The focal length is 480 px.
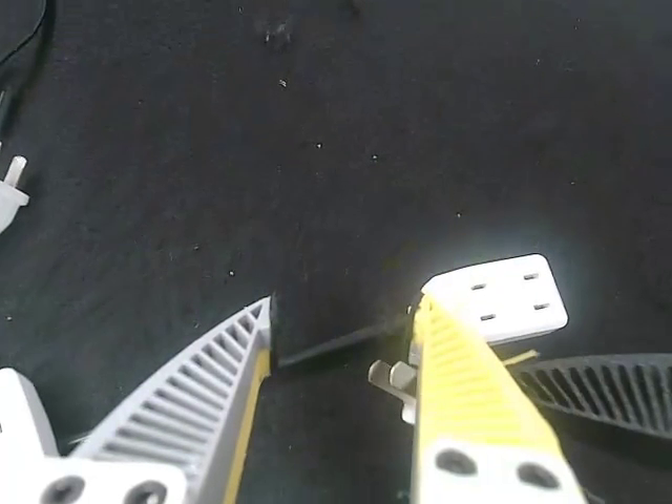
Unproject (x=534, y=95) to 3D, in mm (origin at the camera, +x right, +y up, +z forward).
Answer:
(114, 82, 261)

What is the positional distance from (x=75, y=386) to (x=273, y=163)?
12.2 centimetres

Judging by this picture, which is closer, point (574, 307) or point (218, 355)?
point (218, 355)

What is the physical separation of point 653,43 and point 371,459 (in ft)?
0.976

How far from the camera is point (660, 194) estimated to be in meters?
0.235

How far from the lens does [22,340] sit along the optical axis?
0.580 feet

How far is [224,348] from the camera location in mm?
105

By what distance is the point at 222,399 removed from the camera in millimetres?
88

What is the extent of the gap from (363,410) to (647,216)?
16.6 cm

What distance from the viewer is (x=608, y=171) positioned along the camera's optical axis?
23.9 centimetres

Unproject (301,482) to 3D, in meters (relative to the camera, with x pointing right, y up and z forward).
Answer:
(-0.008, -0.080, 0.163)

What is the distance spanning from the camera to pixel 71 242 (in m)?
0.197

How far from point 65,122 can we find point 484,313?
0.206 meters

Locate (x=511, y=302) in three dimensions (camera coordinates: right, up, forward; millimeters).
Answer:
(71, -22, 182)

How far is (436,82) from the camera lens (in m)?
0.259

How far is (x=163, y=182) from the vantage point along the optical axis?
0.703 feet

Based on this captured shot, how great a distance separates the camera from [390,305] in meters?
0.196

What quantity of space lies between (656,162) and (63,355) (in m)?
0.287

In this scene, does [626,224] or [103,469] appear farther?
[626,224]

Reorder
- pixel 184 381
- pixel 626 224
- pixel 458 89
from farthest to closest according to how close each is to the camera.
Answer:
pixel 458 89, pixel 626 224, pixel 184 381

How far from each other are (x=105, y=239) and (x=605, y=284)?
8.43 inches

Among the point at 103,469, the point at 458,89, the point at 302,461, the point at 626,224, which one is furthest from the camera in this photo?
the point at 458,89

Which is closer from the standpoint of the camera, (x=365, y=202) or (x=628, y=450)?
(x=628, y=450)
